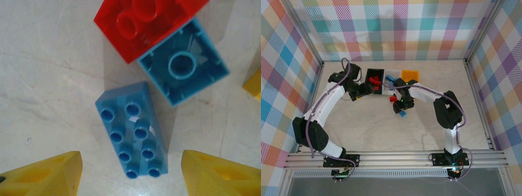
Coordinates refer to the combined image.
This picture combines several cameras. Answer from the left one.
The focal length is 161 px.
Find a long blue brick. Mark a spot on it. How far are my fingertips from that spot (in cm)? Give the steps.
Where the fingertips would meet: pixel (130, 159), depth ≈ 9.3 cm
Long blue brick: pixel (132, 134), depth ≈ 10.2 cm
Ahead = object depth - fingertip depth = 10.2 - 9.3 = 0.9 cm
Right of the fingertips ≈ 0.1 cm
Down from the fingertips ≈ -1.2 cm
Straight-line distance = √(ahead² + right² + down²) = √(0.9² + 0.1² + (-1.2)²) = 1.5 cm
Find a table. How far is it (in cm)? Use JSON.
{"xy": [49, 82], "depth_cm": 12.1}
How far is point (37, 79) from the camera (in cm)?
12.2
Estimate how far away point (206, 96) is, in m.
0.103
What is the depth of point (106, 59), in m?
0.105
